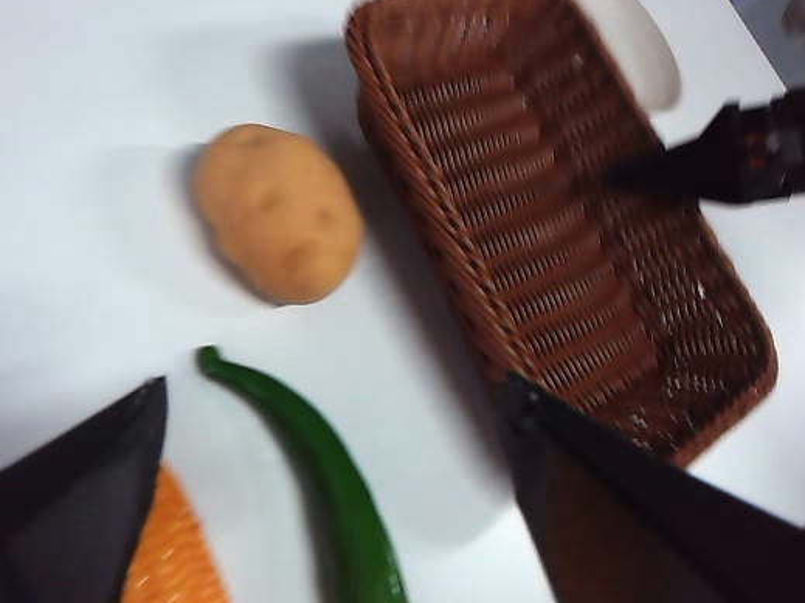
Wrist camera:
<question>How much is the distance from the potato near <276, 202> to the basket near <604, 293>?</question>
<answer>9.9in</answer>
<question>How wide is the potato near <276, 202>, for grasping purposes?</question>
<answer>Probably around 3.4in.</answer>
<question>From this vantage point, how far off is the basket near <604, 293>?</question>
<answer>17.9in or so.</answer>
